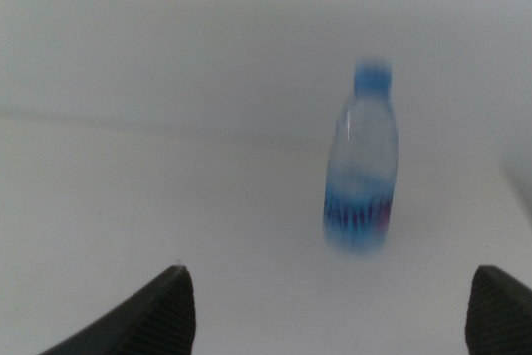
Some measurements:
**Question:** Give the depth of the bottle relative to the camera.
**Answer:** ~37.7 cm.

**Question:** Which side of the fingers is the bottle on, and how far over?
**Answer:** 3.9 cm right.

